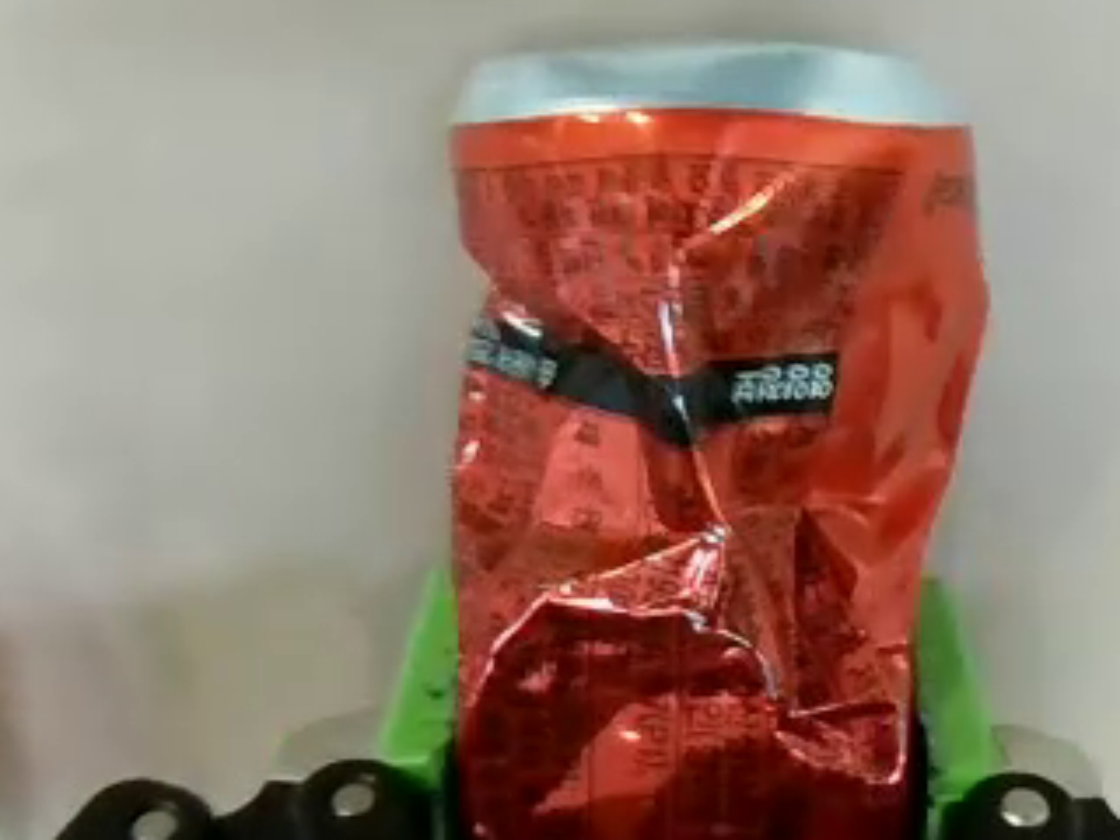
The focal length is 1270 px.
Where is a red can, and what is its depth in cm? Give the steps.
Location: (719, 232)
Edge pixels: (455, 558), (921, 563)
Apparent size = √((921 - 455)² + (563 - 558)²) = 466 px
Real size ≈ 4.3 cm
Distance from the camera = focal length × real size / apparent size = 1270 × 4.3 / 466 = 11.7 cm
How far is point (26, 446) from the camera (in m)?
0.156
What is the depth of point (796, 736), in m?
0.111
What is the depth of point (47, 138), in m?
0.151
